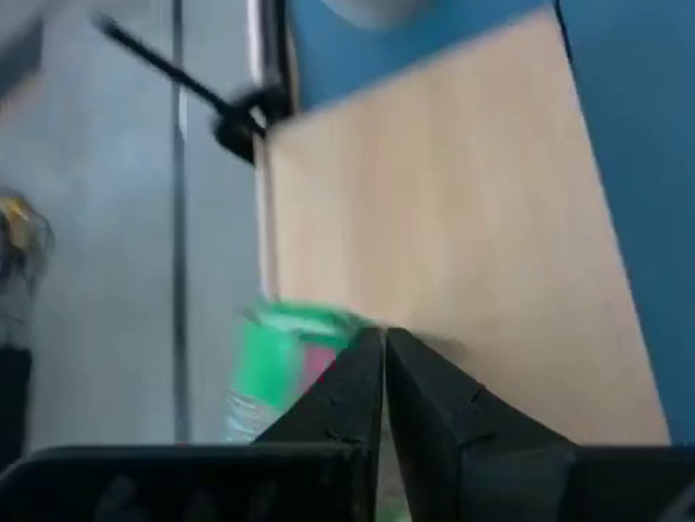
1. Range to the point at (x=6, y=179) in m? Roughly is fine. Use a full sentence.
The estimated depth of the point at (x=6, y=179) from the camera is 2.5 m.
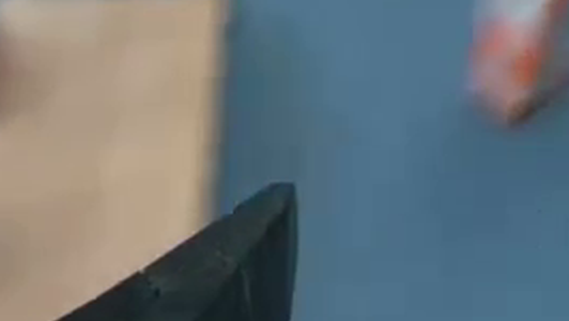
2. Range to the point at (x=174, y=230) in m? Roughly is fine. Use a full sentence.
The estimated depth of the point at (x=174, y=230) from the camera is 0.4 m.
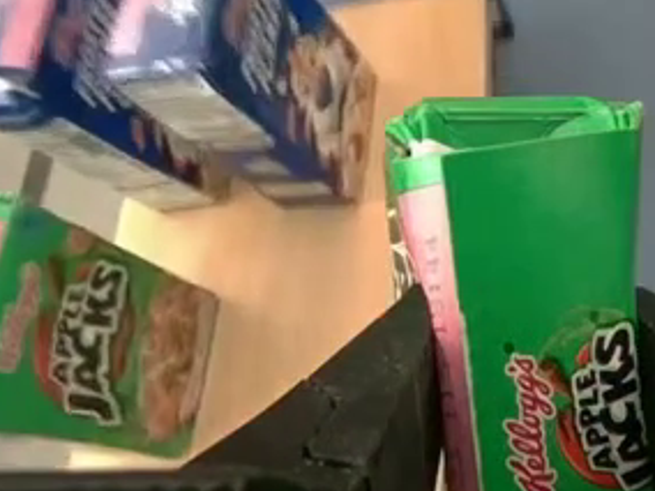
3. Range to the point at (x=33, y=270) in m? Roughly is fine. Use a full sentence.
The estimated depth of the point at (x=33, y=270) from the camera is 0.3 m.
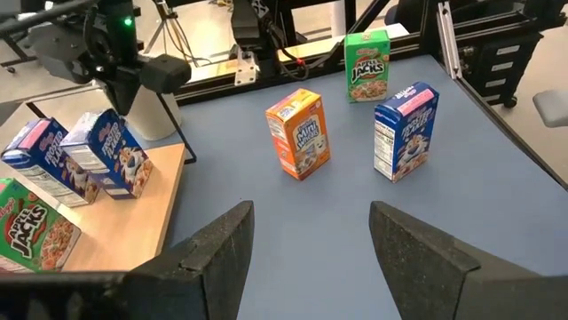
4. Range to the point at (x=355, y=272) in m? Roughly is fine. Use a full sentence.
The estimated depth of the point at (x=355, y=272) from the camera is 0.3 m.
